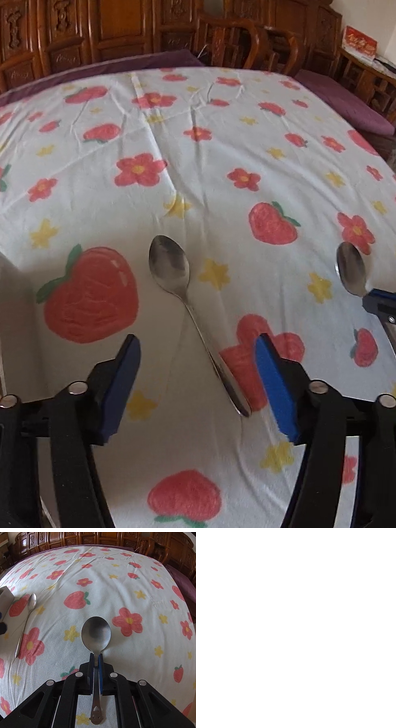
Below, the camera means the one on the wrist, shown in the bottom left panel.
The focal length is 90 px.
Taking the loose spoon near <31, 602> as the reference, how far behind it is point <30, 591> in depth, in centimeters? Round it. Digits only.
3
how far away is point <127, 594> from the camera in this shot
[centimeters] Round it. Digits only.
18
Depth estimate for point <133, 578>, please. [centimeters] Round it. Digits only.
21
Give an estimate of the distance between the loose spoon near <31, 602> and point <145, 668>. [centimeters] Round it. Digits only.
26
